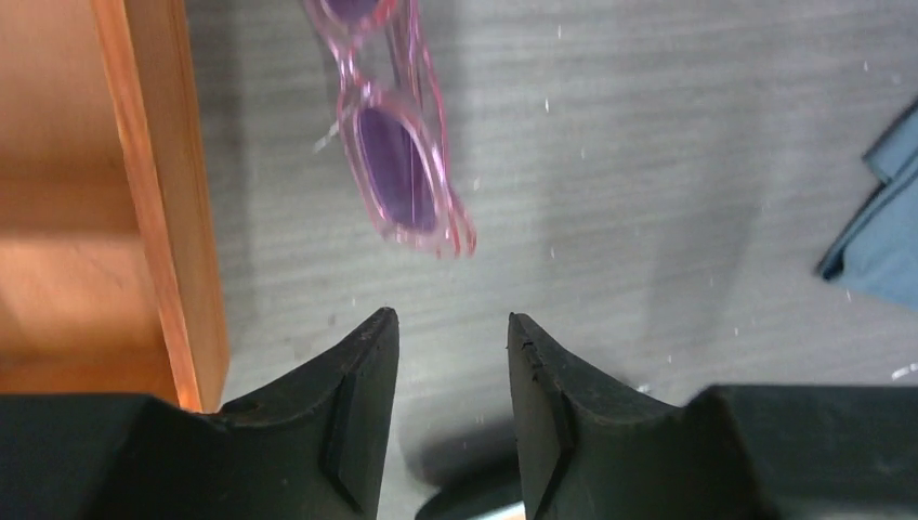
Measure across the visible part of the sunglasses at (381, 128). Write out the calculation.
Physical size ≈ 4.0 cm
Opposite edges: (342, 139), (443, 112)
Size in pixels = √((443 - 342)² + (139 - 112)²) = 105 px
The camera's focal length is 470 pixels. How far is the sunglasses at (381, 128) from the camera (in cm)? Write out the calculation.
Depth = focal length · physical size / size in pixels = 470 · 4.0 / 105 = 17.9 cm
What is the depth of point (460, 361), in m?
0.249
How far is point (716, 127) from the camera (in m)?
0.209
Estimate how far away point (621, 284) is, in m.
0.245
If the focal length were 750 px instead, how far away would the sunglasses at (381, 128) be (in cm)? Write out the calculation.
Depth = focal length · physical size / size in pixels = 750 · 4.0 / 105 = 28.6 cm
